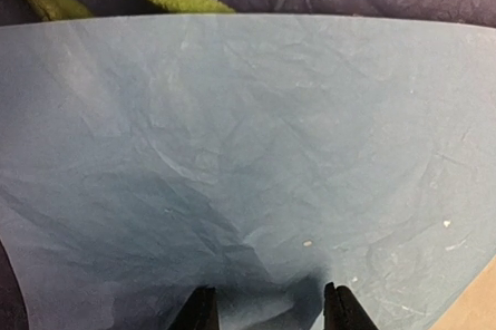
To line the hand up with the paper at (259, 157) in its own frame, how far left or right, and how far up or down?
0.3 cm to the left, then 4.0 cm up.

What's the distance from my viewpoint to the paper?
8.6 cm.

